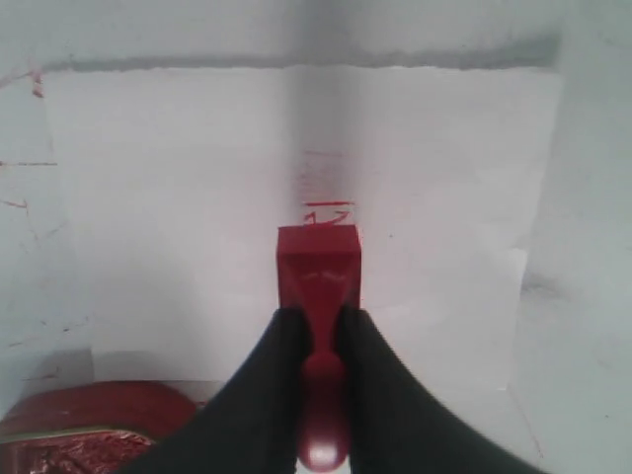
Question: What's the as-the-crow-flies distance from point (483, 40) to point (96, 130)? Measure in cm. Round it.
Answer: 12

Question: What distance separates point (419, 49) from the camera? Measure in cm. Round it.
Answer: 14

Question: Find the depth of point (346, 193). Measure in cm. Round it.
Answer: 15

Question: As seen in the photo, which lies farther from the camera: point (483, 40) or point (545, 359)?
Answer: point (545, 359)

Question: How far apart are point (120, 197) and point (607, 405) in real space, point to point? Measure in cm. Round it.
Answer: 18

